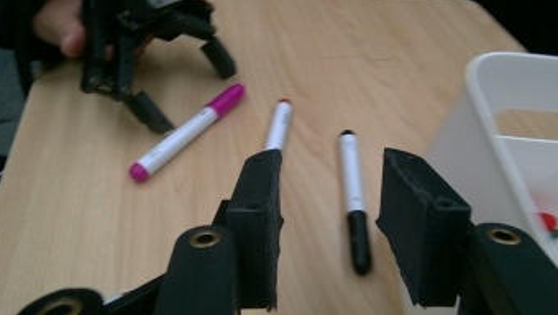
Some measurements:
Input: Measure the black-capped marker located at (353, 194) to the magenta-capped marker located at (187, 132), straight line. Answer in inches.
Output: ~5.8 inches
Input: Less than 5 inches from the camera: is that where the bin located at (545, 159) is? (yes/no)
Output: no
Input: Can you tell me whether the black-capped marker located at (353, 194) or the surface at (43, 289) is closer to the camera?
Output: the surface at (43, 289)
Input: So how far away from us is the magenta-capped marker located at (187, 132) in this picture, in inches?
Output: ~12.0 inches
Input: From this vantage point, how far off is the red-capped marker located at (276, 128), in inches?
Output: ~12.5 inches
